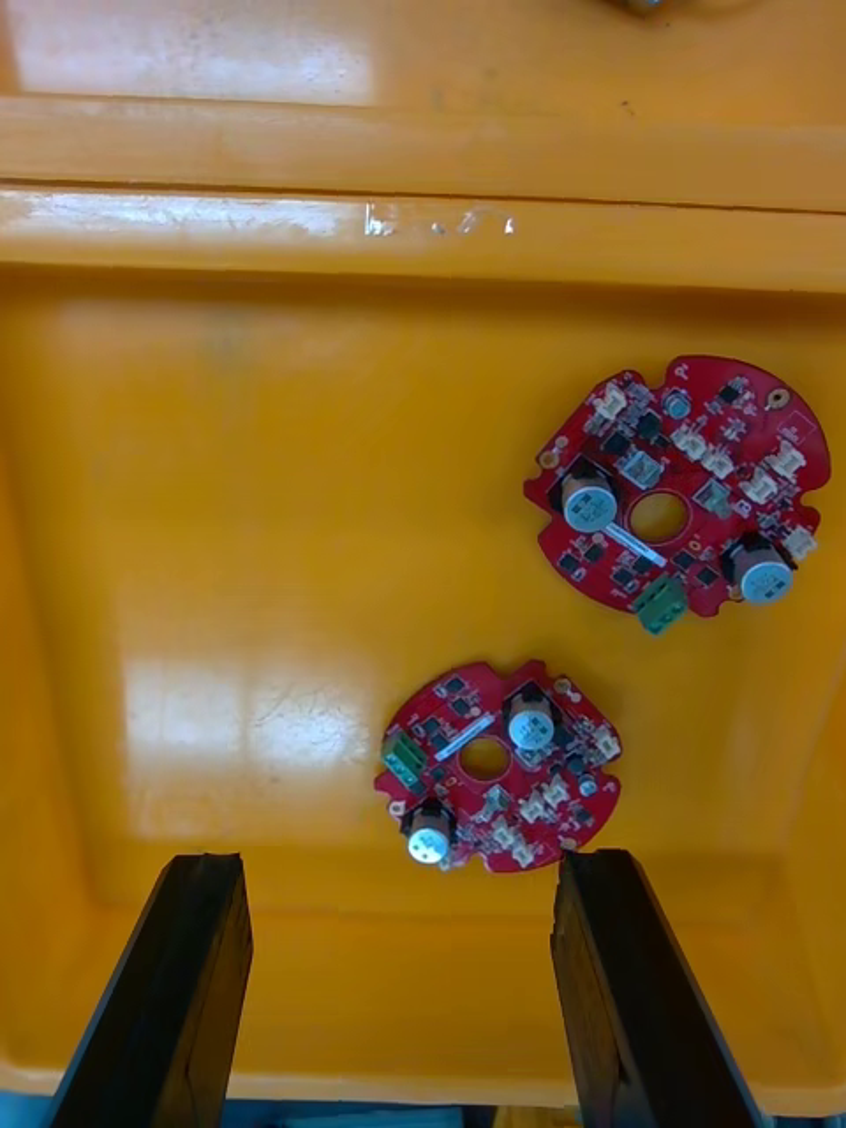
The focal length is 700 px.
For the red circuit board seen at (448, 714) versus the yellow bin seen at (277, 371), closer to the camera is the yellow bin.
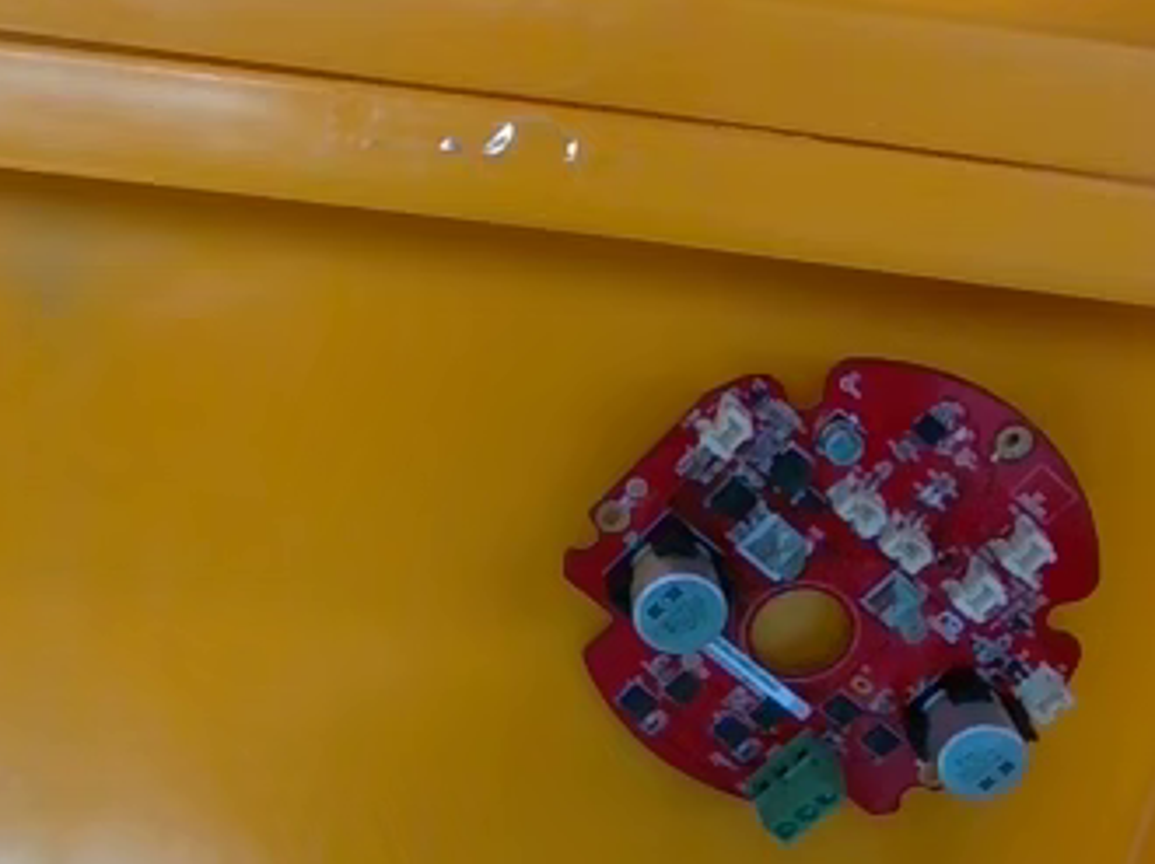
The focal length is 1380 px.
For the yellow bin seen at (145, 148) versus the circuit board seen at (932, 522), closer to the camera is the yellow bin.
